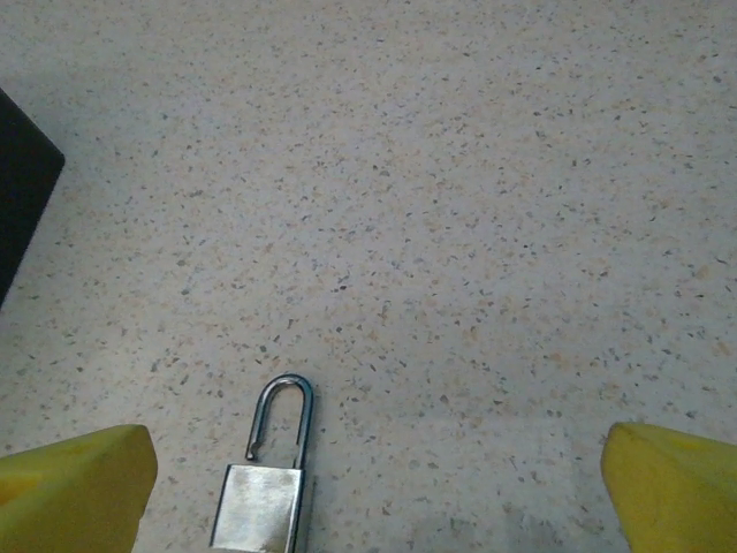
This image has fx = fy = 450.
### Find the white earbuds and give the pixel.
Not visible

### Estimate the camera's range to the shackle. (Unit: inches) Number only.
6.9

